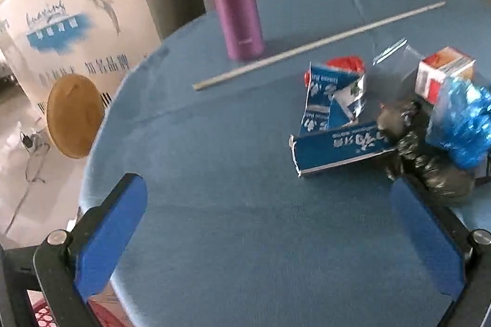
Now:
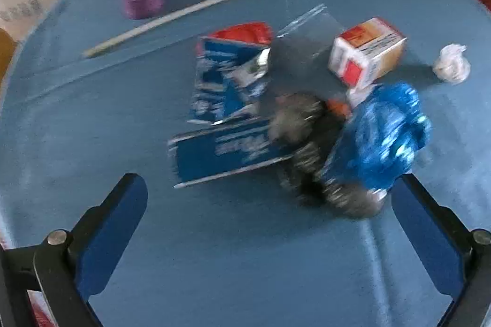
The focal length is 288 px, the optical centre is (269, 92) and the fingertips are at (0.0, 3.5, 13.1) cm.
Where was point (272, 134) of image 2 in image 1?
[378, 128]
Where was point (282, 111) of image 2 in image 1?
[385, 109]
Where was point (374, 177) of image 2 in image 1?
[465, 146]
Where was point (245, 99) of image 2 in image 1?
[348, 115]
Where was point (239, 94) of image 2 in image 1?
[343, 111]
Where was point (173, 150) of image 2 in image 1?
[294, 145]
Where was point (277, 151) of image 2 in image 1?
[383, 145]
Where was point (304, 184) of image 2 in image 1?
[406, 171]
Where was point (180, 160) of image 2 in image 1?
[301, 152]
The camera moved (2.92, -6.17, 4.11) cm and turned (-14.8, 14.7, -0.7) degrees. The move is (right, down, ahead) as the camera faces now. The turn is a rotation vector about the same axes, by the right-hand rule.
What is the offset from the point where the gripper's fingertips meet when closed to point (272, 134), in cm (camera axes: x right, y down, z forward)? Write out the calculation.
Match in image 1: (378, 128)
Lens distortion: small
Without the rotation = (378, 128) rotated by (14.8, -14.7, 0.7) degrees = (299, 54)
Parallax in y = 54 − 134 = -80 px
Pixels from centre = 54 − 92 = -38 px
Depth = (focal length × move down − pixels from centre × move ahead) ÷ parallax = (288 × (-6.17) − (-38) × 4.11) ÷ (-80) = (-1776.96 − (-156.18)) ÷ (-80) = -1620.78 ÷ (-80) = 20.3 cm
Right of the camera = (x − centre x) × depth ÷ focal length = (272 − 269) × 20.3 ÷ 288 = 0.2 cm
Down from the camera = (y − centre y) × depth ÷ focal length = (134 − 92) × 20.3 ÷ 288 = 3.0 cm
From the fingertips = (right, down, depth) − fingertips = (0.2, 3.0, 20.3) − (0.0, 3.5, 13.1) = (0.2, -0.5, 7.2) cm
Would the fingertips close on that exact spot? no
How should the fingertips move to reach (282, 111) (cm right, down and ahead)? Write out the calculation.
Match in image 1: (385, 109)
Lens distortion: small
Without the rotation = (385, 109) rotated by (14.8, -14.7, 0.7) degrees = (307, 36)
Parallax in y = 36 − 111 = -75 px
Pixels from centre = 36 − 92 = -56 px
Depth = (focal length × move down − pixels from centre × move ahead) ÷ parallax = (288 × (-6.17) − (-56) × 4.11) ÷ (-75) = (-1776.96 − (-230.16)) ÷ (-75) = -1546.8 ÷ (-75) = 20.6 cm
Right of the camera = (x − centre x) × depth ÷ focal length = (282 − 269) × 20.6 ÷ 288 = 0.9 cm
Down from the camera = (y − centre y) × depth ÷ focal length = (111 − 92) × 20.6 ÷ 288 = 1.4 cm
From the fingertips = (right, down, depth) − fingertips = (0.9, 1.4, 20.6) − (0.0, 3.5, 13.1) = (0.9, -2.1, 7.5) cm
Would the fingertips close on that exact spot? no
